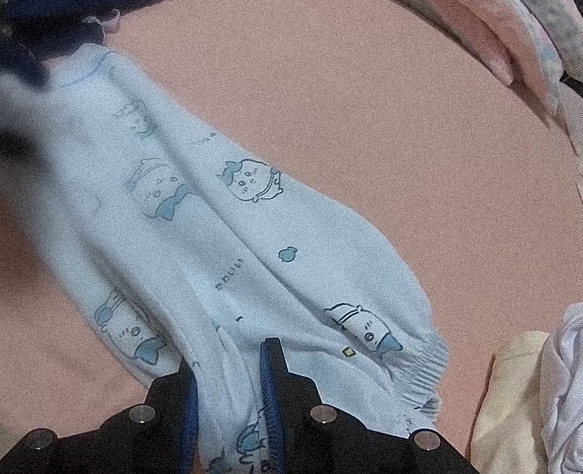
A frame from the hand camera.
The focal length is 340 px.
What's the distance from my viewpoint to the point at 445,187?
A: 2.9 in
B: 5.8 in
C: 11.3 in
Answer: C
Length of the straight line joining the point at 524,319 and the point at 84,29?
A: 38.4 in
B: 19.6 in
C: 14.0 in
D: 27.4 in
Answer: B
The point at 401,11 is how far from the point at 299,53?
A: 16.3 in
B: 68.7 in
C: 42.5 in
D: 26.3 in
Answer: A
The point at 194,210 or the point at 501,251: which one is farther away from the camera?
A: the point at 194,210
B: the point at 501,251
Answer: B
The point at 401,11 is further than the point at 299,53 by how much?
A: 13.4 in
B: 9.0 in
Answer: B
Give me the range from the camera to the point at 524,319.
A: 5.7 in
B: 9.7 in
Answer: B
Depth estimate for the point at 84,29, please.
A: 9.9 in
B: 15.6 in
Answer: A
